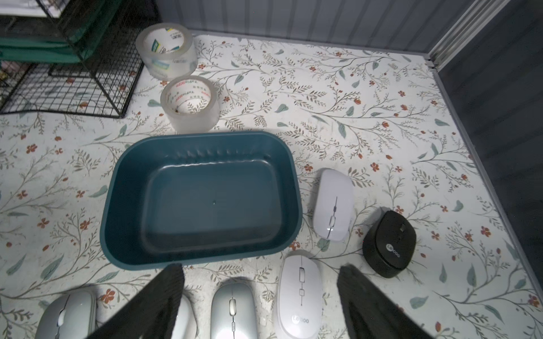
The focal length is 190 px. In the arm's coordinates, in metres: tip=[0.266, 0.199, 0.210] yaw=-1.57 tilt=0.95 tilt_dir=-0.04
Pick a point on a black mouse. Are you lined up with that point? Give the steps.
Black mouse: at (388, 244)
Where the gripper would land if lowered vertically: (255, 274)
Offset right in the image ≈ 0.193 m
Offset up in the image ≈ 0.039 m
Image right, in the arm's axes = (cos(yaw), sin(yaw)) = (cos(-1.57), sin(-1.57)) = (0.001, -1.000)
Image up, in the arm's axes = (-sin(yaw), cos(yaw)) = (1.000, 0.001)
Move = offset right × image right + offset up × image up = 0.193 × (0.001, -1.000) + 0.039 × (1.000, 0.001) = (0.039, -0.193) m
Target = tip + move = (0.266, 0.199) + (0.039, -0.193) = (0.305, 0.006) m
Length of the move = √(0.039² + (-0.193)²) = 0.197 m
Lined up (within 0.02 m)? 0.197 ≥ 0.02, so no
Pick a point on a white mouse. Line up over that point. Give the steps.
White mouse: at (333, 205)
Where the gripper would land if lowered vertically: (255, 274)
Offset right in the image ≈ 0.119 m
Offset up in the image ≈ 0.092 m
Image right, in the arm's axes = (cos(yaw), sin(yaw)) = (cos(-1.57), sin(-1.57)) = (0.001, -1.000)
Image up, in the arm's axes = (-sin(yaw), cos(yaw)) = (1.000, 0.001)
Move = offset right × image right + offset up × image up = 0.119 × (0.001, -1.000) + 0.092 × (1.000, 0.001) = (0.092, -0.119) m
Target = tip + move = (0.266, 0.199) + (0.092, -0.119) = (0.358, 0.080) m
Length of the move = √(0.092² + (-0.119)²) = 0.150 m
Lined up already (within 0.02 m)? 0.150 ≥ 0.02, so no
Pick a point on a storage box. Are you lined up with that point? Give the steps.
Storage box: at (202, 199)
Where the gripper would land if lowered vertically: (255, 274)
Offset right in the image ≈ -0.090 m
Offset up in the image ≈ 0.099 m
Image right, in the arm's axes = (cos(yaw), sin(yaw)) = (cos(-1.57), sin(-1.57)) = (0.001, -1.000)
Image up, in the arm's axes = (-sin(yaw), cos(yaw)) = (1.000, 0.001)
Move = offset right × image right + offset up × image up = -0.090 × (0.001, -1.000) + 0.099 × (1.000, 0.001) = (0.099, 0.090) m
Target = tip + move = (0.266, 0.199) + (0.099, 0.090) = (0.365, 0.289) m
Length of the move = √(0.099² + 0.090²) = 0.134 m
Lined up (within 0.02 m)? 0.134 ≥ 0.02, so no
